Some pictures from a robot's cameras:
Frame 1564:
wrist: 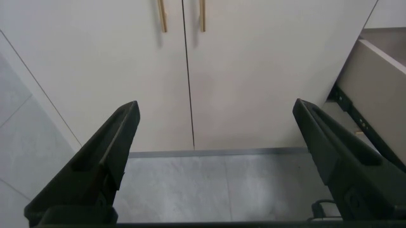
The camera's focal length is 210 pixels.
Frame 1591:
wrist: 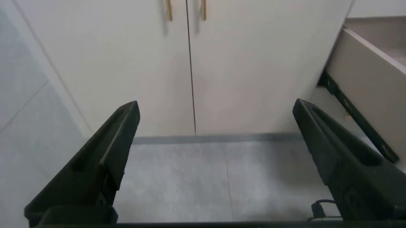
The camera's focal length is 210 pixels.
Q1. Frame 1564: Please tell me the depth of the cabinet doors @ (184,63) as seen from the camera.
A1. About 520 millimetres.

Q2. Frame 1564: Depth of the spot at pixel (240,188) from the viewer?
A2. About 799 millimetres.

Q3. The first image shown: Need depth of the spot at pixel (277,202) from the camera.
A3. About 759 millimetres.

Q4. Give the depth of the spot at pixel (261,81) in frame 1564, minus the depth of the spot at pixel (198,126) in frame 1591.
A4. -235 millimetres.

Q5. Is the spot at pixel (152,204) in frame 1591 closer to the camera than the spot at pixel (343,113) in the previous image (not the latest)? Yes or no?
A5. No.

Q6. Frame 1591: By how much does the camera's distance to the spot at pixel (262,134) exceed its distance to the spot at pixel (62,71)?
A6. About 336 millimetres.

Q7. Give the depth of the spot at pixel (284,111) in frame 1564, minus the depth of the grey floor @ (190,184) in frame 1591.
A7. -163 millimetres.

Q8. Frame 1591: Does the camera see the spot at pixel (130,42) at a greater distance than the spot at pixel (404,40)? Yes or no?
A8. No.

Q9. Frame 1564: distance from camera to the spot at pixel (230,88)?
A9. About 582 millimetres.

